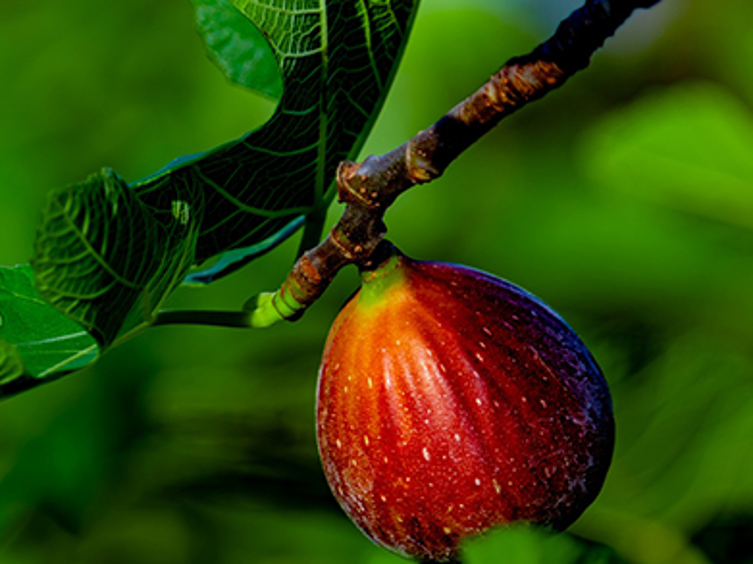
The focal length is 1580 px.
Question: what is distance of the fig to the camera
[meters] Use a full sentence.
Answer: The depth at the fig is 0.261 m.

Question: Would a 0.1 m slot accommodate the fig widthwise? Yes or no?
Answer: yes

